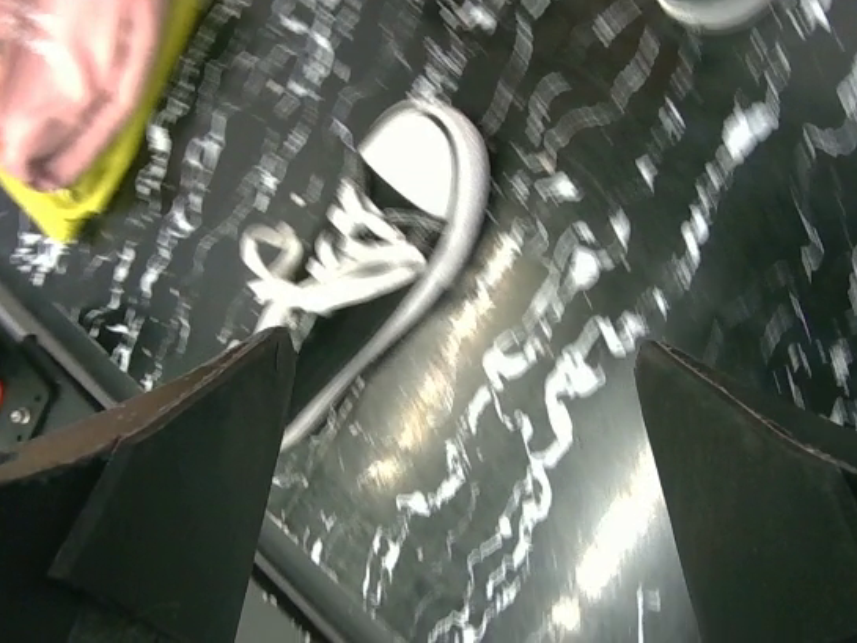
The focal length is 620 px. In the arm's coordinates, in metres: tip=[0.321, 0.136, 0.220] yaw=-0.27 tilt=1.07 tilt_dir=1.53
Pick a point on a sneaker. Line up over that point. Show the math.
Sneaker: pixel (393, 249)
Where the gripper would land: (611, 360)
Offset right in the image ≈ -0.113 m
Offset up in the image ≈ 0.064 m
Image right, in the arm's axes = (cos(yaw), sin(yaw)) = (cos(-0.27), sin(-0.27)) = (0.964, -0.267)
Image up, in the arm's axes = (-sin(yaw), cos(yaw)) = (0.267, 0.964)
Move = offset right × image right + offset up × image up = -0.113 × (0.964, -0.267) + 0.064 × (0.267, 0.964) = (-0.092, 0.092) m
Target = tip + move = (0.321, 0.136) + (-0.092, 0.092) = (0.229, 0.228) m
Distance to move = √((-0.092)² + 0.092²) = 0.130 m
Lined up before the move (within 0.02 m)? 0.130 ≥ 0.02, so no
